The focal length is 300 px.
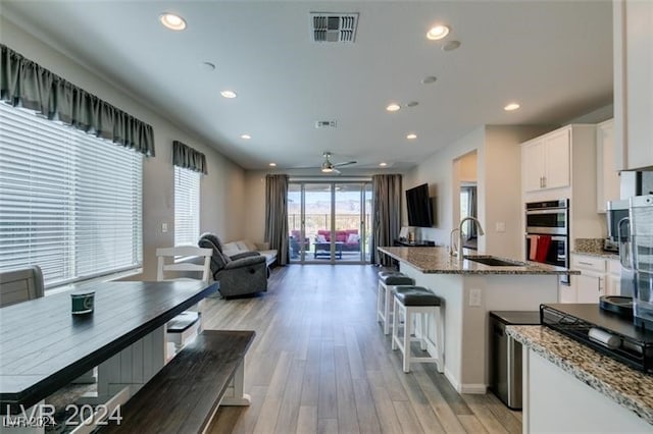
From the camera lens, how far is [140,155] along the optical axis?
3781 millimetres

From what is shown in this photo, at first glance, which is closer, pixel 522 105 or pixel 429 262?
pixel 429 262

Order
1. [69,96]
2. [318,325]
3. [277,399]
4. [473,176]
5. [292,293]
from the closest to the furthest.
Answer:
1. [277,399]
2. [69,96]
3. [318,325]
4. [292,293]
5. [473,176]

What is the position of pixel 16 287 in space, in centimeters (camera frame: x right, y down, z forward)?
(-191, 44, 185)

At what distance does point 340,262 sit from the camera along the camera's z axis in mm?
8648

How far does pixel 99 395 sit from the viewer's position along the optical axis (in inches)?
69.9

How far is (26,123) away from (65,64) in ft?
2.22

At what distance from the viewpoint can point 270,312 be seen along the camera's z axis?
4254 millimetres

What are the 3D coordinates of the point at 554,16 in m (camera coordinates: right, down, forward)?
(1.59, -1.39, 2.10)

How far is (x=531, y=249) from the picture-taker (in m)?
4.28

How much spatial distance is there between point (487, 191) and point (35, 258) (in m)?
5.27

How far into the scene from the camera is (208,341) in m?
2.08

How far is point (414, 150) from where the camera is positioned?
20.5 ft

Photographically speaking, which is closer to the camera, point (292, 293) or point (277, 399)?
point (277, 399)

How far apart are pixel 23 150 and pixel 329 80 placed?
2.64 m

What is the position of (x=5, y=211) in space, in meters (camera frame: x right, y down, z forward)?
(-2.34, -0.04, 2.20)

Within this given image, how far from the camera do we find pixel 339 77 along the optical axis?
3010mm

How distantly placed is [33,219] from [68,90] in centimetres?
113

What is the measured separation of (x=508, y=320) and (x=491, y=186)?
297 cm

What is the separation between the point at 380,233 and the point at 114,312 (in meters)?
7.38

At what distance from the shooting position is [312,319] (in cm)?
393

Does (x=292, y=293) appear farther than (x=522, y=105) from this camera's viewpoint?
Yes

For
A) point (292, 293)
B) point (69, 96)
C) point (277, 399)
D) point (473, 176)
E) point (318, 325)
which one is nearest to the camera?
point (277, 399)
